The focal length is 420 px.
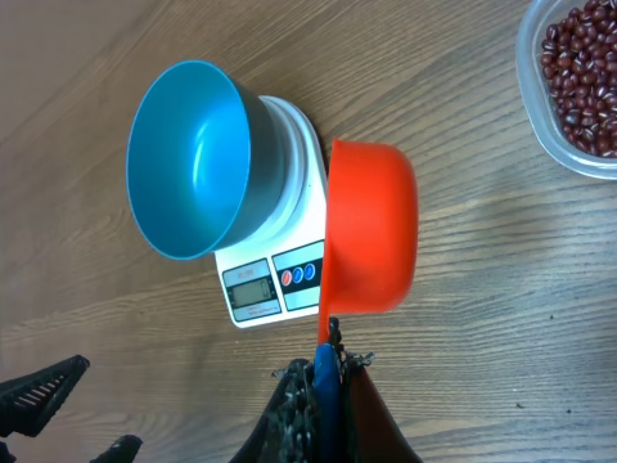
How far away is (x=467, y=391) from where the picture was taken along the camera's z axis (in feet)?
1.014

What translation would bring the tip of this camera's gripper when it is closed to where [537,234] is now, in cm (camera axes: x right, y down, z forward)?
(15.3, -3.2, 18.4)

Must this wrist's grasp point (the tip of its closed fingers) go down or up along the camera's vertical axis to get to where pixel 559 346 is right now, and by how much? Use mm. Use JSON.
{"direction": "down", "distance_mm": 44}

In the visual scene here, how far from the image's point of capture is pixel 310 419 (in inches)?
2.57

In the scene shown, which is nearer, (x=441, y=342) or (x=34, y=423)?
(x=441, y=342)

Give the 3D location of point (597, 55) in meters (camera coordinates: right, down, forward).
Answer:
(0.162, -0.099, 0.221)

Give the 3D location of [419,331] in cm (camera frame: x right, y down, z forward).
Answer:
(9.1, 8.1, 33.3)

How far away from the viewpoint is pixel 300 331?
0.409 metres

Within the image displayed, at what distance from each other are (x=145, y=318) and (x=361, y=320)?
33.5 cm

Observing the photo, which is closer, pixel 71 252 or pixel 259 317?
pixel 259 317

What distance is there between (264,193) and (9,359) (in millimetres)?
809

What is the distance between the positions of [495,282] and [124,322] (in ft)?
1.670

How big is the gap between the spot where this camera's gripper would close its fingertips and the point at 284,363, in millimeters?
341

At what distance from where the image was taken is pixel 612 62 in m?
0.218

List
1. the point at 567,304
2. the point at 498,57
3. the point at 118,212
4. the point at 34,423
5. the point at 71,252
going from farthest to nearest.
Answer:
1. the point at 71,252
2. the point at 118,212
3. the point at 34,423
4. the point at 498,57
5. the point at 567,304

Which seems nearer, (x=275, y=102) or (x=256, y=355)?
(x=275, y=102)

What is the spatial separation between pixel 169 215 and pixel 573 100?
13.66 inches

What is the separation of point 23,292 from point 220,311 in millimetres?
551

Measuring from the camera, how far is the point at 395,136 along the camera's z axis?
1.139ft

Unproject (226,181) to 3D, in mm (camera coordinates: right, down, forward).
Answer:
(-79, -49, 417)

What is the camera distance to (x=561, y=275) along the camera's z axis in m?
0.270

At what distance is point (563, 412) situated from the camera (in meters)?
0.268

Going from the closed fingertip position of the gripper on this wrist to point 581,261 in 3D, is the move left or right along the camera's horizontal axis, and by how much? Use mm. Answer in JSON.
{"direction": "right", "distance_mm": 175}

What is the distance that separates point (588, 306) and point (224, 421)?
1.270 ft

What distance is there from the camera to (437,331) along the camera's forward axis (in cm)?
32.4

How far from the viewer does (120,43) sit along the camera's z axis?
618mm

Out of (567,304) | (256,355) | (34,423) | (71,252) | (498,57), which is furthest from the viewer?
(71,252)
